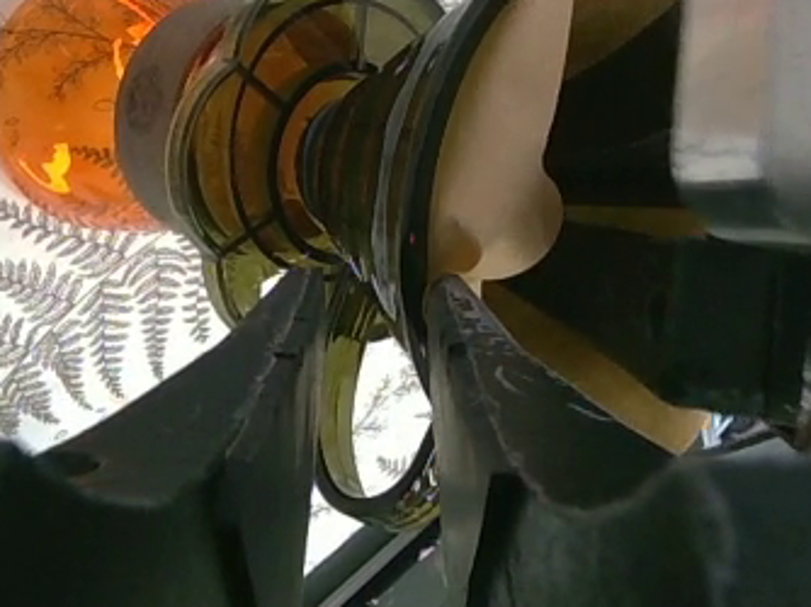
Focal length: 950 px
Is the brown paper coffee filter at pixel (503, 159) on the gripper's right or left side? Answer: right
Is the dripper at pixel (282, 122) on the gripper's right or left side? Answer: left
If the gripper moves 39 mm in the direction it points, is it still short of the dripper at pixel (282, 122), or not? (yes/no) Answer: yes
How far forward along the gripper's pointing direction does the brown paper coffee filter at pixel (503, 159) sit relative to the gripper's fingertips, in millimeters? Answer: approx. 13 mm
